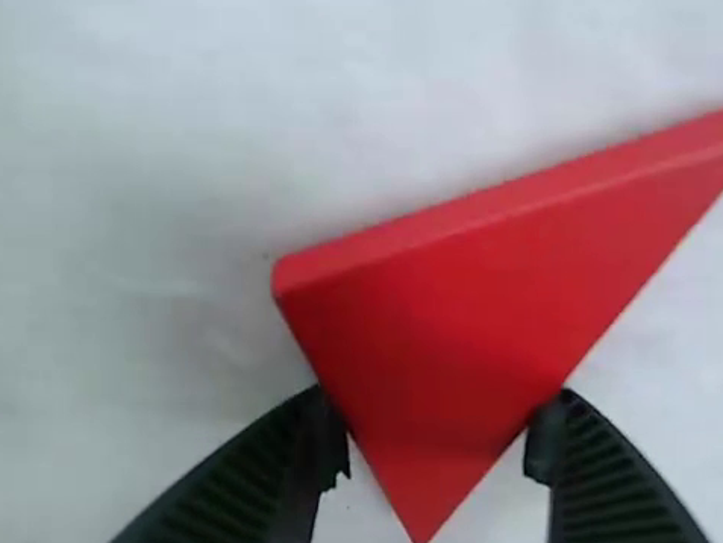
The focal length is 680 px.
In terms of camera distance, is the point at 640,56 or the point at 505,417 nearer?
the point at 640,56

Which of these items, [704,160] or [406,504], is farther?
[406,504]

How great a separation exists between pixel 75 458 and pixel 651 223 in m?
0.113

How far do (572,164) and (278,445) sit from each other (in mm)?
62

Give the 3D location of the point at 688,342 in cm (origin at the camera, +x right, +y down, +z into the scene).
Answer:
(5.6, 1.2, 11.4)

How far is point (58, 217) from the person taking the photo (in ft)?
0.343

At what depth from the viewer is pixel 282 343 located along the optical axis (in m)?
0.118

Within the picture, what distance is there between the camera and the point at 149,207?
103 millimetres

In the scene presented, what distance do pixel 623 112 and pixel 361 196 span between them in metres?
0.039

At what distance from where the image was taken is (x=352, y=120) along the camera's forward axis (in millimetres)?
94

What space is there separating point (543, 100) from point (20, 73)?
0.224 feet

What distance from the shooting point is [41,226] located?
10.5cm

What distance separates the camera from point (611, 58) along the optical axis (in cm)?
8.8

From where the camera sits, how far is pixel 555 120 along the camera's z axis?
0.094 meters

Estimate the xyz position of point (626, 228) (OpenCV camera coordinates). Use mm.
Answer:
(40, -7, 101)

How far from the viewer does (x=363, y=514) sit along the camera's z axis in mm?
143
